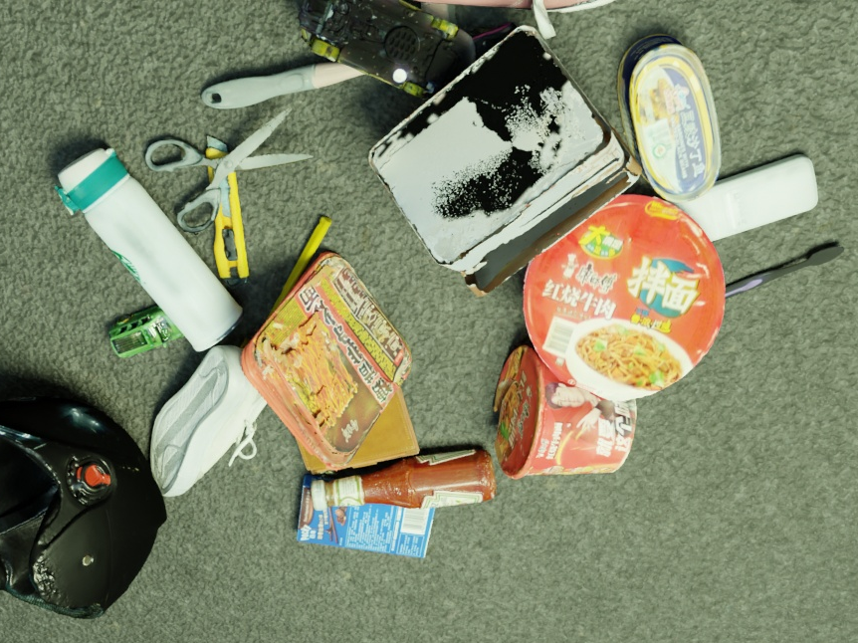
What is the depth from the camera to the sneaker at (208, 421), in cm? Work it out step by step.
Edge pixels: (150, 462), (265, 401)
Physical size across the view ≈ 14.5 cm
Apparent size = √((265 - 150)² + (462 - 401)²) = 130 px
Focal length ≈ 910 px
Depth = focal length × physical size / apparent size = 910 × 14.5 / 130 = 101.5 cm
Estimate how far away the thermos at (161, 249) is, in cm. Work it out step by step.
Edge pixels: (75, 161), (221, 340)
Physical size across the view ≈ 23.4 cm
Apparent size = √((221 - 75)² + (340 - 161)²) = 231 px
Depth = focal length × physical size / apparent size = 910 × 23.4 / 231 = 92.2 cm
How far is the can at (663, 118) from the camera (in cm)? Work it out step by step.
Edge pixels: (652, 35), (687, 200)
Physical size across the view ≈ 15.3 cm
Apparent size = √((687 - 652)² + (200 - 35)²) = 169 px
Depth = focal length × physical size / apparent size = 910 × 15.3 / 169 = 82.4 cm
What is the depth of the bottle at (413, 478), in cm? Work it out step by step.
Edge pixels: (311, 496), (494, 473)
Physical size across the view ≈ 20.8 cm
Apparent size = √((494 - 311)² + (496 - 473)²) = 184 px
Depth = focal length × physical size / apparent size = 910 × 20.8 / 184 = 102.9 cm
